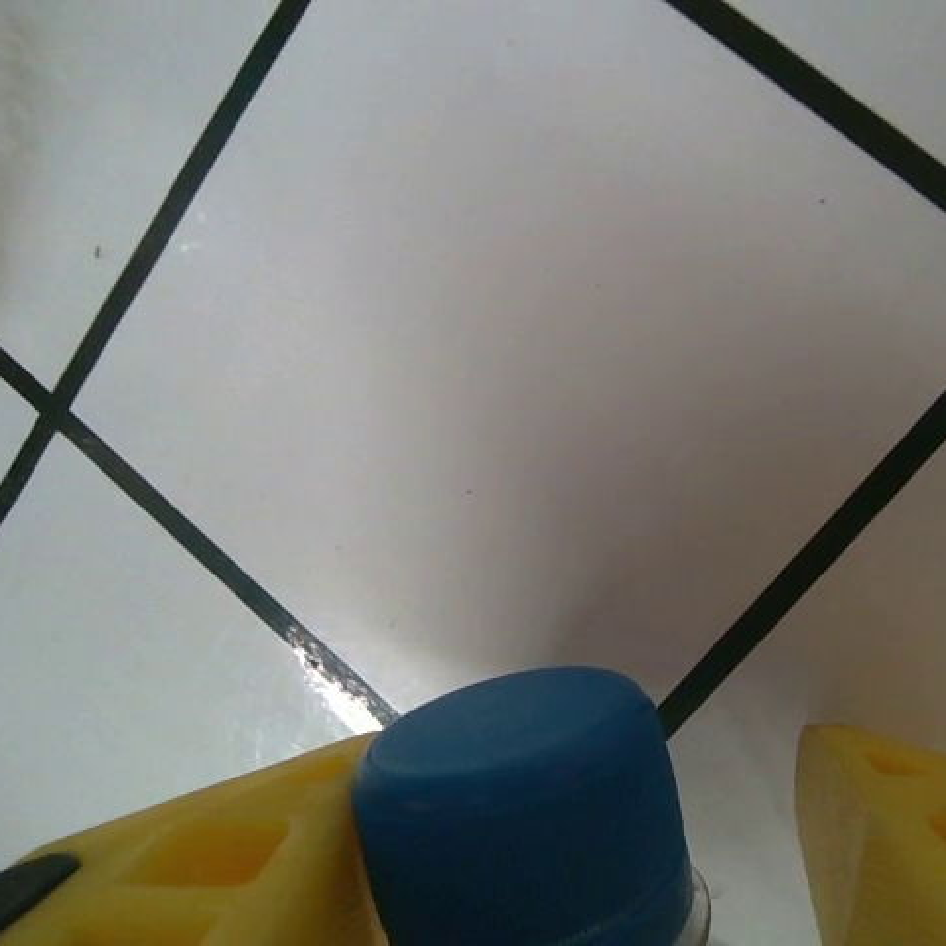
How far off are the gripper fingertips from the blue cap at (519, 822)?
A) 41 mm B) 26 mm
B)

